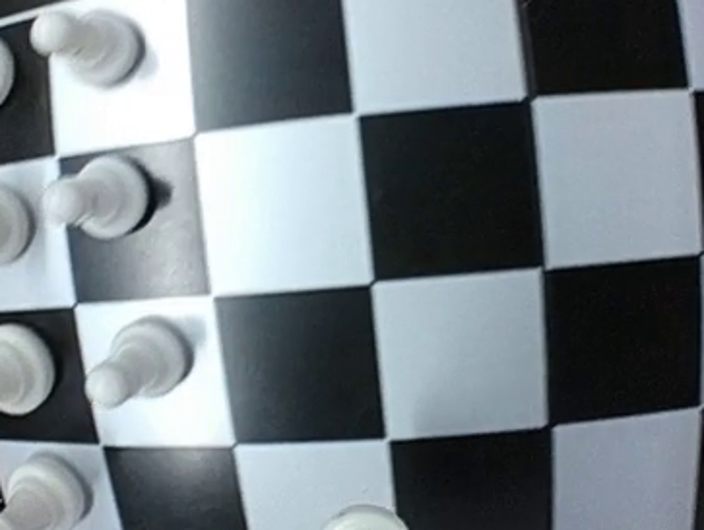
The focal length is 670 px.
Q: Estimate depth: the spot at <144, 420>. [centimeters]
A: 13.4 centimeters.
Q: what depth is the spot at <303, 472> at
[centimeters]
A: 13.1 centimeters or so.
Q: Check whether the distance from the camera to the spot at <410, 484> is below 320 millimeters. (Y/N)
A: Y.
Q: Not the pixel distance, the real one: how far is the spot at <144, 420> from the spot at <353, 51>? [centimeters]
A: Around 8.6 centimeters.
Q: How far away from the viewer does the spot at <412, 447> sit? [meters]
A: It's 0.128 meters away.
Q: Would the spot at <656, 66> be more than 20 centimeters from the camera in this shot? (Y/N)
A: N.
